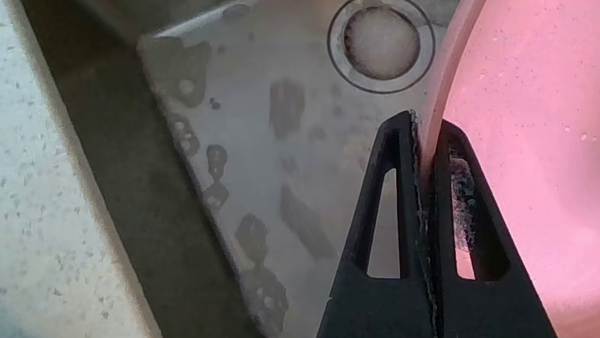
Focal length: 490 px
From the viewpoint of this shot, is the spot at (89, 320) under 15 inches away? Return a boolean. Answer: true
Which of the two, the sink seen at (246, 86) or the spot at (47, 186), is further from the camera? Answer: the sink seen at (246, 86)
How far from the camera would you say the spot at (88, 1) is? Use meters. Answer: 0.443 meters
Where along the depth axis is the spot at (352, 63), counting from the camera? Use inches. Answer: 20.6 inches
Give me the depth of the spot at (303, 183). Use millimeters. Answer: 502 millimeters
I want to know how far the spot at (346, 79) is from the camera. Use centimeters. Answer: 52.1 centimeters
